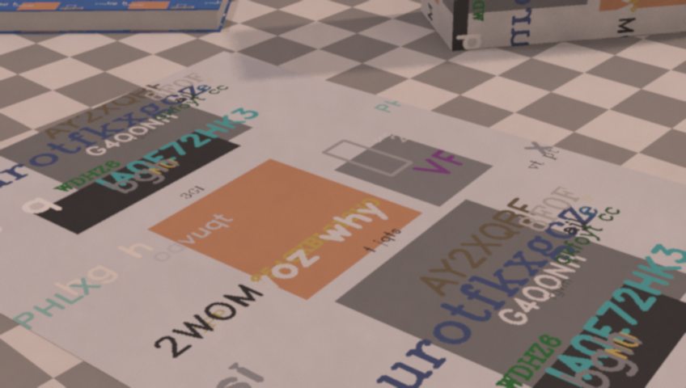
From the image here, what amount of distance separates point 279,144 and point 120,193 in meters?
0.07

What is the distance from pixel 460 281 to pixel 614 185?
0.09m

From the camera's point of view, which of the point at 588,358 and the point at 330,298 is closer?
the point at 588,358

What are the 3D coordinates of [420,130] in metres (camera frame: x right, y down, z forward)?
(0.034, -0.028, 0.433)

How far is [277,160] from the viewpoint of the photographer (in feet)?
1.35

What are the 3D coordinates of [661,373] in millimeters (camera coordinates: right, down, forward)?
(93, 52, 291)

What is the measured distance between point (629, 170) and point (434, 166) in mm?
78

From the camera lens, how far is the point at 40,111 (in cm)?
45.7

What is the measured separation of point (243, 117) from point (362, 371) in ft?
0.60

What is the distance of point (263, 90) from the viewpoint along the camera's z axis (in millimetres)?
473

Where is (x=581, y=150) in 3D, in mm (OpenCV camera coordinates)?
(99, -18, 415)

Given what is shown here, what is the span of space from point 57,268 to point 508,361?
0.16 meters

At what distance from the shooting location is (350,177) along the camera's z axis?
397mm

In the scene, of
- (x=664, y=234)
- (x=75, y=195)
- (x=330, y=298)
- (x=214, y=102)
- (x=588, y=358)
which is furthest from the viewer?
(x=214, y=102)

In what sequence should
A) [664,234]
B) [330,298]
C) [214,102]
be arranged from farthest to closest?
1. [214,102]
2. [664,234]
3. [330,298]

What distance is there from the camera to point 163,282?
1.098ft

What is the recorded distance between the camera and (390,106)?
455mm

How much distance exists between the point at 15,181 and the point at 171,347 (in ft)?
0.43

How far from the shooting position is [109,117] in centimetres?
44.9

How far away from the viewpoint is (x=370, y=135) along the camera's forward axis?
430mm

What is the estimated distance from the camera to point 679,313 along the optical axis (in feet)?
1.04

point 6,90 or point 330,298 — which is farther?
point 6,90

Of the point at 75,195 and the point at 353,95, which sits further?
the point at 353,95
